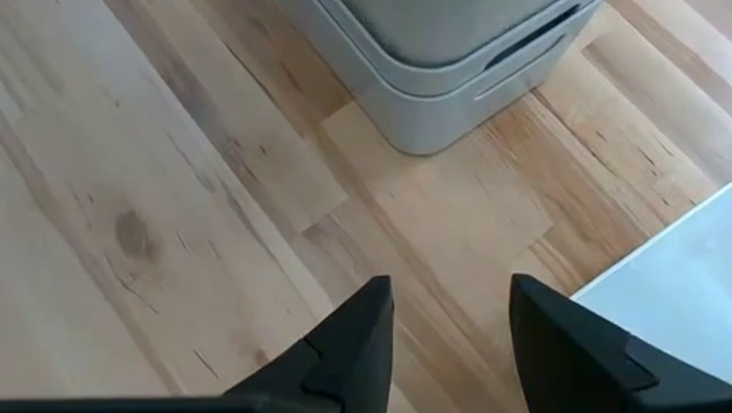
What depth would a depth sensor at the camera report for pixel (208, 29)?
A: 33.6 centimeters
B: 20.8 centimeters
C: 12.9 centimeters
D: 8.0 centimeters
A

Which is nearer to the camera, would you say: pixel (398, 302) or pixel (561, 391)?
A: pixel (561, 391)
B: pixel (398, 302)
A

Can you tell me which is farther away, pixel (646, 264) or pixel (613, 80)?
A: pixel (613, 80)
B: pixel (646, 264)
A

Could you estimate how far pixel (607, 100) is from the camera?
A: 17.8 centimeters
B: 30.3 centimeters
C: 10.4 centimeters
B

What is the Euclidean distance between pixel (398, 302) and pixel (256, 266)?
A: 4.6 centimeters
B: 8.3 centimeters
B

